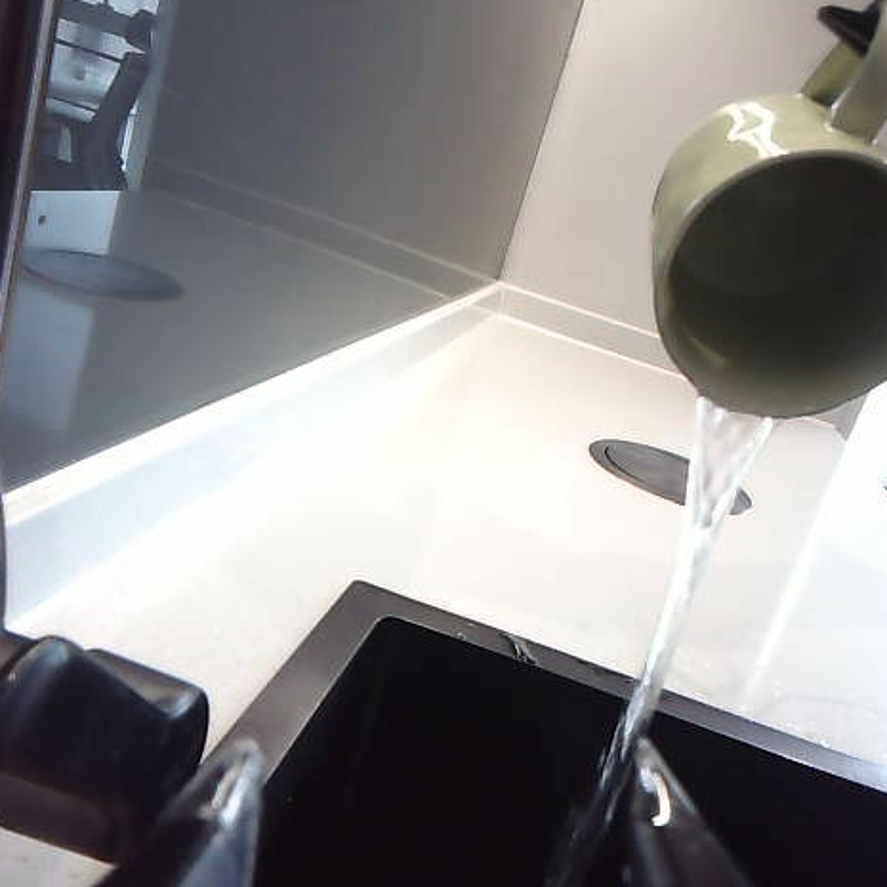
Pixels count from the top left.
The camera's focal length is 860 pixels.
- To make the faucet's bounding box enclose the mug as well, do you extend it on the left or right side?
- right
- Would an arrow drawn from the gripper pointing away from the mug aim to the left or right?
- left
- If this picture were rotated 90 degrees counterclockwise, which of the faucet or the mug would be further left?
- the mug
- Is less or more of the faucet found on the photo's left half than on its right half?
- more
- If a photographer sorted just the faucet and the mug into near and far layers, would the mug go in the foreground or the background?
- the background
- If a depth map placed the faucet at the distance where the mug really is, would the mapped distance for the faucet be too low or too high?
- too high
